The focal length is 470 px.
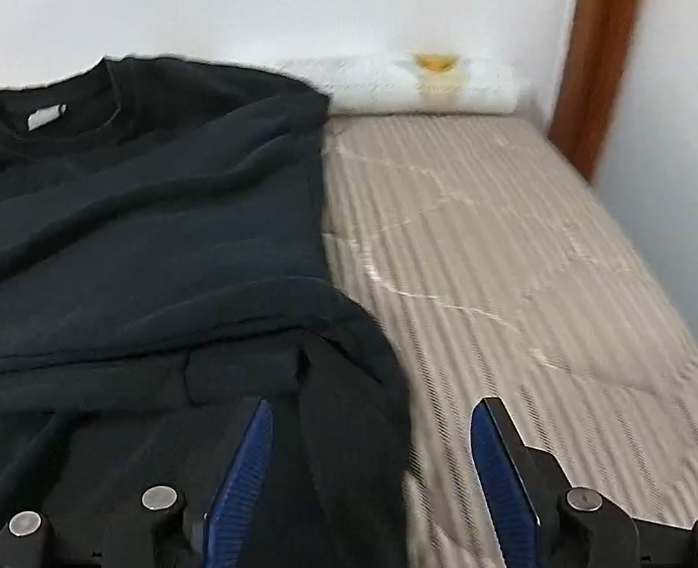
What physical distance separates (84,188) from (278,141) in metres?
0.156

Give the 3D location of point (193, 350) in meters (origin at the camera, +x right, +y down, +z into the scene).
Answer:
(-0.074, 0.032, 0.216)

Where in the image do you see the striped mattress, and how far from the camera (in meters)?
(554,302), 0.269 meters

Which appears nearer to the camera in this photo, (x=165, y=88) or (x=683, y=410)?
(x=683, y=410)

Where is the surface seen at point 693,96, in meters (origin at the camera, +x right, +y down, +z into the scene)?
(0.317, -0.174, 0.324)

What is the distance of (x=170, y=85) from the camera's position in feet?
1.189

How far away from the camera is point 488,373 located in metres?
0.234

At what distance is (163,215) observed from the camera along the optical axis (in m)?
0.292

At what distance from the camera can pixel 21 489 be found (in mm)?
159

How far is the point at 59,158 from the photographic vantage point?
0.367m

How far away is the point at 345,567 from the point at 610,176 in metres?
0.505

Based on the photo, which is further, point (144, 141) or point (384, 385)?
point (144, 141)

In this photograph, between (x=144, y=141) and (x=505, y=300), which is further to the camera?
(x=144, y=141)

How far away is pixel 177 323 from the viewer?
217 millimetres

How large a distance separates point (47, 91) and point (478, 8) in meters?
0.439

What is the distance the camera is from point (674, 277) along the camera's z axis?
1.287ft

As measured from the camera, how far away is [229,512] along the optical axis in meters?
0.077

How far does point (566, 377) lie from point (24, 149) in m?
0.484
